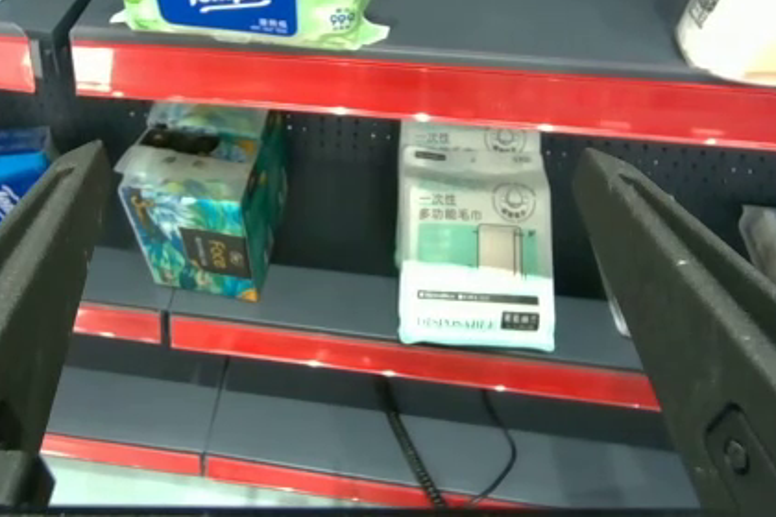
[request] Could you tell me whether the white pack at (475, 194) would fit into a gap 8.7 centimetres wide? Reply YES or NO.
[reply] NO
